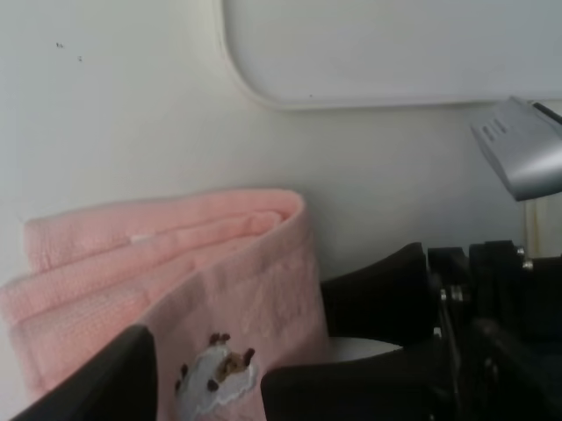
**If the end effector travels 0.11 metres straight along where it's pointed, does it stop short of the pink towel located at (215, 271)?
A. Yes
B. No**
B. No

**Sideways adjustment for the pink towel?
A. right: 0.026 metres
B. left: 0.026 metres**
B. left: 0.026 metres

